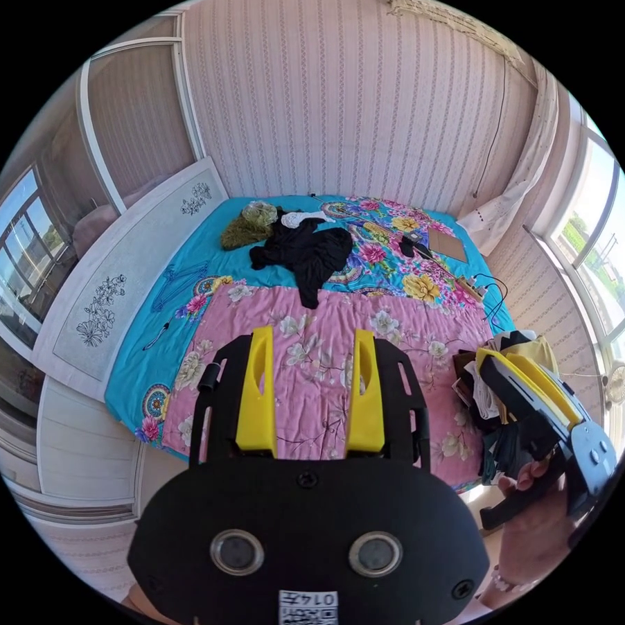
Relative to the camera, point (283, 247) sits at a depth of 113.5 centimetres.
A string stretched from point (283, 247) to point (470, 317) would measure 115.3 centimetres.
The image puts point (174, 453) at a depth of 57.3 centimetres.
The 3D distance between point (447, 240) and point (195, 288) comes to 180.6 centimetres.
